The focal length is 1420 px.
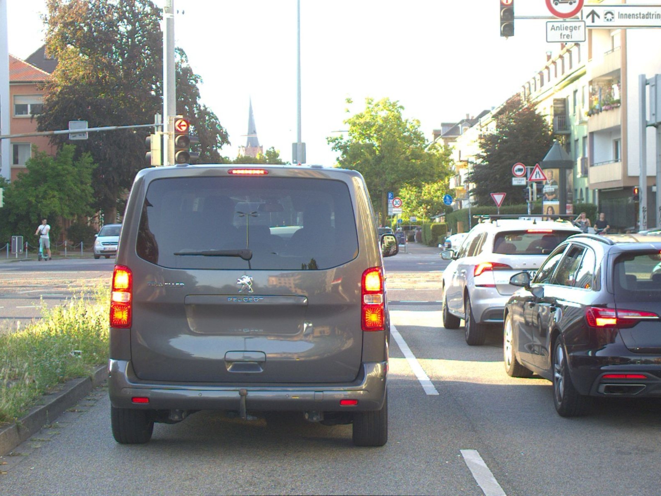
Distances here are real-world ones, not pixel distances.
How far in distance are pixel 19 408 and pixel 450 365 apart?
6301mm

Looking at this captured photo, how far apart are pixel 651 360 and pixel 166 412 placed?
3.50 meters

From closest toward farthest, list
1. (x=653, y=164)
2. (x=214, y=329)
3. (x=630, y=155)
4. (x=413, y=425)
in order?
(x=214, y=329) < (x=413, y=425) < (x=653, y=164) < (x=630, y=155)

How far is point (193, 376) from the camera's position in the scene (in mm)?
8953

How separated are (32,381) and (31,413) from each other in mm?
1811

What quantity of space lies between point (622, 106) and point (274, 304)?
65.4m

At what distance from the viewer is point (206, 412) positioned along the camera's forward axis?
8985 millimetres

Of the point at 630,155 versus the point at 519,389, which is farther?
the point at 630,155

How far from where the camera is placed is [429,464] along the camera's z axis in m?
9.04

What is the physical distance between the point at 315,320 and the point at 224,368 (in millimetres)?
648

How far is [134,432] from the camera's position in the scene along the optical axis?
931 cm

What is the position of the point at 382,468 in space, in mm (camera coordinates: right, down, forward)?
(326, 1372, 8853)

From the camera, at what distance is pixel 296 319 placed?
898cm

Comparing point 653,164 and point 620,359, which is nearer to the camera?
point 620,359

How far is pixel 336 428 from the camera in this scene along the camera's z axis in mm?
9376

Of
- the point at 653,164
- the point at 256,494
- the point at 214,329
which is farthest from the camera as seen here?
the point at 653,164

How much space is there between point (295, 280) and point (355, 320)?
18.0 inches

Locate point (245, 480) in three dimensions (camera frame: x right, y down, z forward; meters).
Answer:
(-0.51, 1.38, 8.47)

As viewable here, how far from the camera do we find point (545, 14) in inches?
1024

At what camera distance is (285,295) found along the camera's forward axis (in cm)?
889

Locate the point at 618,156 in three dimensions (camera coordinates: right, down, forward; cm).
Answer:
(1566, -496, 7717)

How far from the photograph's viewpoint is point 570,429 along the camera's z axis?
10663 mm

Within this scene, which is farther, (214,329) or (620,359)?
(620,359)
